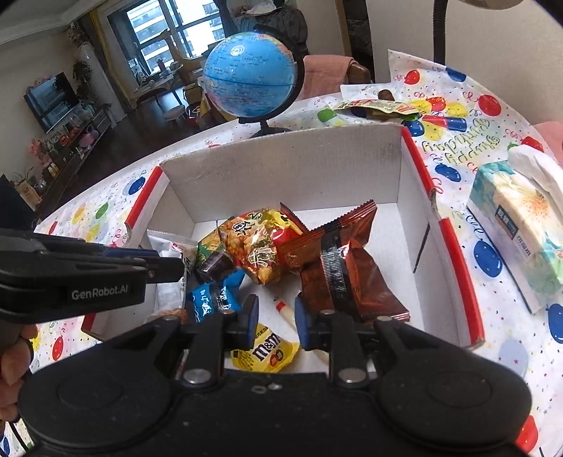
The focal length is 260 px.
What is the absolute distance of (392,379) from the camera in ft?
0.169

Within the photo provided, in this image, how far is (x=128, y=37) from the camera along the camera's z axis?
2.999m

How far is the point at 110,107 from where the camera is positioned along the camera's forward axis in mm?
3477

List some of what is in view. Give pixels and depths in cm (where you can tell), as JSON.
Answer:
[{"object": "sausage stick", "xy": [286, 310], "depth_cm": 24.6}, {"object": "tissue pack", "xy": [520, 225]}, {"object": "blue globe", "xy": [250, 79], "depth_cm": 29.3}]

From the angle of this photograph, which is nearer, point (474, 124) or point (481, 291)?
point (481, 291)

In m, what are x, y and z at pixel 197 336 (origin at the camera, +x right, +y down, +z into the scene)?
(-0.024, 0.030, 0.075)

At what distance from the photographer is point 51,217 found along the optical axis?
56.8 cm

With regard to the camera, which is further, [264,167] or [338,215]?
[338,215]

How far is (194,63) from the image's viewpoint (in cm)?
350.0

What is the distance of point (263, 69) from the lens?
0.947 ft

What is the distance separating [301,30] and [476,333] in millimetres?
2075

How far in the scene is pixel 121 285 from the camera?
110 millimetres

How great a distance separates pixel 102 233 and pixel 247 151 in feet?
1.148

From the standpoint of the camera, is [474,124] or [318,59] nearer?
[474,124]

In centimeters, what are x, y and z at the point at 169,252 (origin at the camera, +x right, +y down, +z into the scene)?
(-10.8, 1.3, 25.0)

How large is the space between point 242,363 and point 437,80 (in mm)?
556

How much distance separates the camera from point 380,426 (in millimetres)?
39

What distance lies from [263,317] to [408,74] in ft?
1.793
